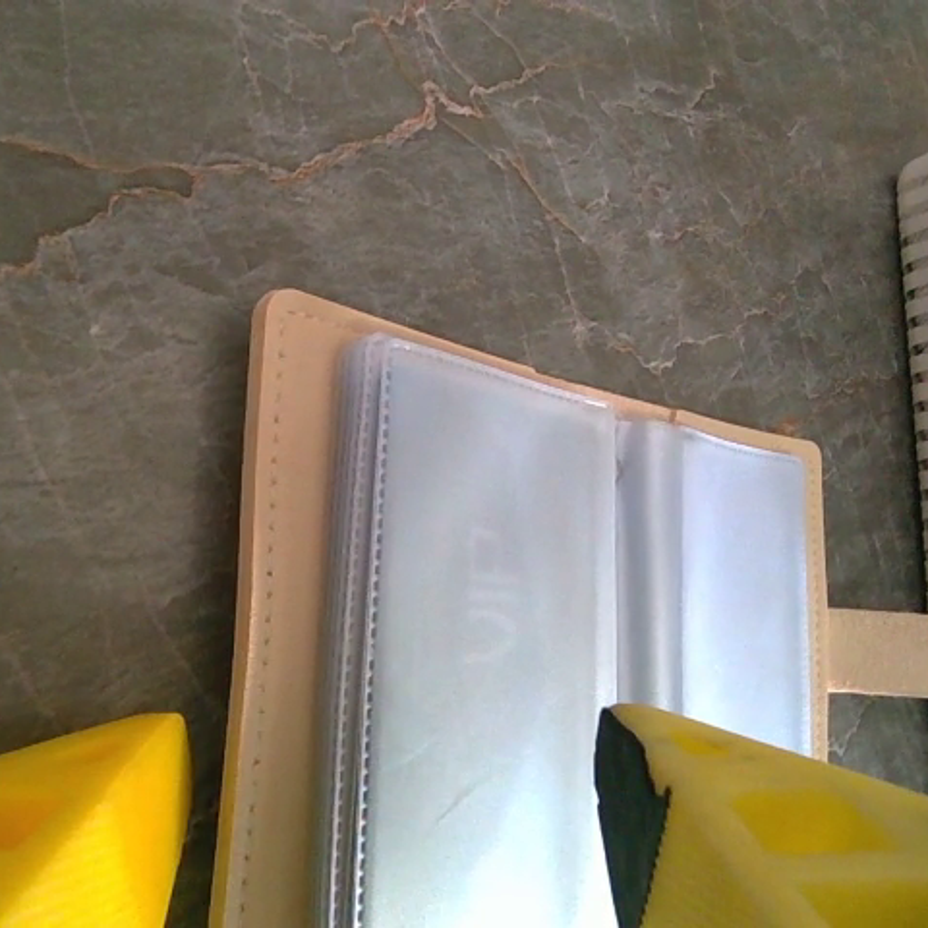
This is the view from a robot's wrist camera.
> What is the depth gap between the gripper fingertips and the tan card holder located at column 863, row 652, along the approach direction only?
About 0.09 m
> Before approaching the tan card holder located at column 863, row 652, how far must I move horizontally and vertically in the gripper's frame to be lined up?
Right: 0.12 m, then down: 0.06 m
